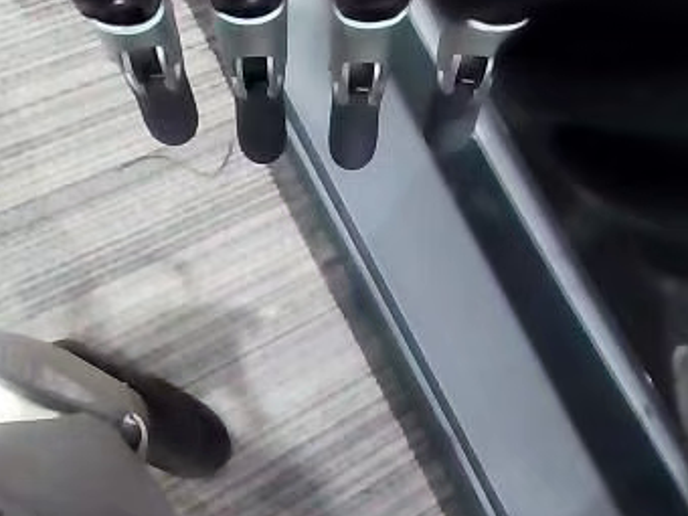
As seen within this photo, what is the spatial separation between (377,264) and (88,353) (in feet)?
0.871

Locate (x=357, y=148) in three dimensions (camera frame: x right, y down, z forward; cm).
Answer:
(0.4, -3.0, 17.0)

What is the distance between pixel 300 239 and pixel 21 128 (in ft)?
0.875

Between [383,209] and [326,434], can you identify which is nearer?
[383,209]

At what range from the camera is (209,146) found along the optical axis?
591 millimetres

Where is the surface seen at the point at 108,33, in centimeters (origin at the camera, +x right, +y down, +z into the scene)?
(-4.4, -4.2, 11.8)

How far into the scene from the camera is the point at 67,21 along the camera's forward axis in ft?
1.905

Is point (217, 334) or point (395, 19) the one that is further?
point (217, 334)

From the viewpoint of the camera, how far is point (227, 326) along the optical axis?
0.560m

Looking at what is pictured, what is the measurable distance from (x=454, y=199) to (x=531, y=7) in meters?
0.428

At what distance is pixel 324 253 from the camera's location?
0.597 meters

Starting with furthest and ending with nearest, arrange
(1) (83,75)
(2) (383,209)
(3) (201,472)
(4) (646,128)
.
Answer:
1. (1) (83,75)
2. (3) (201,472)
3. (2) (383,209)
4. (4) (646,128)

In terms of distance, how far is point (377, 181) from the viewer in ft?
1.576

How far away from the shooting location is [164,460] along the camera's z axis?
519 millimetres

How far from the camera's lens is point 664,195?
0.246ft

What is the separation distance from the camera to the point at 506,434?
18.05 inches

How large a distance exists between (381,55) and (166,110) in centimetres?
5.1

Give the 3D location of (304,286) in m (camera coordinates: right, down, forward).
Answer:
(-0.037, 0.027, 0.586)

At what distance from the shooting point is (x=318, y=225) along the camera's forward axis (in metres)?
0.602

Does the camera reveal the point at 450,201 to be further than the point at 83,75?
No

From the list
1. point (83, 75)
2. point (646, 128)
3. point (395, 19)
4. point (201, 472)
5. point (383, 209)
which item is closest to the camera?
point (646, 128)

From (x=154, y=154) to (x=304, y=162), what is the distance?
17.9 centimetres

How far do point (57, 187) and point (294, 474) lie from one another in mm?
333
